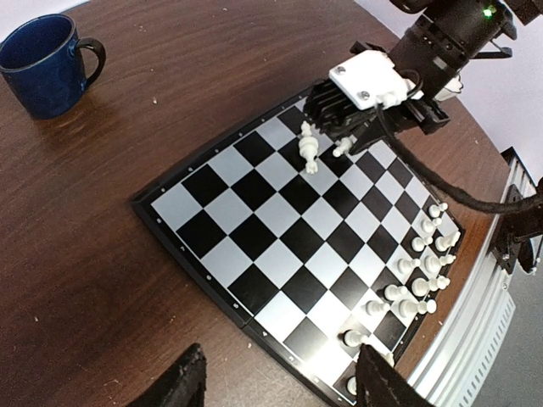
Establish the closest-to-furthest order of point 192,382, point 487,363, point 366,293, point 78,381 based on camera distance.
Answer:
point 192,382 < point 78,381 < point 366,293 < point 487,363

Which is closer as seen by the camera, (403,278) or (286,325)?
(286,325)

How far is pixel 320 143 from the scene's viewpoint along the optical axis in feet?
0.991

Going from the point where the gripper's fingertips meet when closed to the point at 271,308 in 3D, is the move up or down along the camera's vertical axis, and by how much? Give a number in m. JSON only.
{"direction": "down", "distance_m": 0.027}

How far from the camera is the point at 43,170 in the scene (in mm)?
219

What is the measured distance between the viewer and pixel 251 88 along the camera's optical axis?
1.060 ft

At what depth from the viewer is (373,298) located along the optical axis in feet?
0.845

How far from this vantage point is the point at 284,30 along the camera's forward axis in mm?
388

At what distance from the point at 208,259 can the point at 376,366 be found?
0.176 m

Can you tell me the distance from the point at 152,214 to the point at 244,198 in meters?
0.083

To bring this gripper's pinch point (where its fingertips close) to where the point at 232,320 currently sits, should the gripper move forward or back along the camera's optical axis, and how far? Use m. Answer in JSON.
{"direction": "forward", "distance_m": 0.137}

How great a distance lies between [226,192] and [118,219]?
103 millimetres

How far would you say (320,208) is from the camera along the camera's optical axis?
273mm

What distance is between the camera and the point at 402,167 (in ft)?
1.077

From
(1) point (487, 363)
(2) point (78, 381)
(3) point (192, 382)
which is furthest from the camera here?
(1) point (487, 363)

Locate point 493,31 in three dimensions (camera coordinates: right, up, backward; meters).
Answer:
(0.166, 0.139, -0.148)

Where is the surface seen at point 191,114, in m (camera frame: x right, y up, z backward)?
(-0.095, 0.106, -0.288)

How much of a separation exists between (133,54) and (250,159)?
220mm

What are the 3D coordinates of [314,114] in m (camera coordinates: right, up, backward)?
(0.024, 0.066, -0.187)

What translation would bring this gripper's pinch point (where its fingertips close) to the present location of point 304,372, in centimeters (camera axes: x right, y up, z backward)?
(2.0, -8.4, -12.3)

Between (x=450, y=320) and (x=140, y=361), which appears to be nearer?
(x=140, y=361)

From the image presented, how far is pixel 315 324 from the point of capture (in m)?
0.234

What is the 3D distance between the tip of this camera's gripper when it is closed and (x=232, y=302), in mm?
136

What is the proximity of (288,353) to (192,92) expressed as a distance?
28.7 cm

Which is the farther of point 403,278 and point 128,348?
point 403,278

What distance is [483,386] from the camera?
274 mm

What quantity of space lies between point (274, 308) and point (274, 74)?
0.930ft
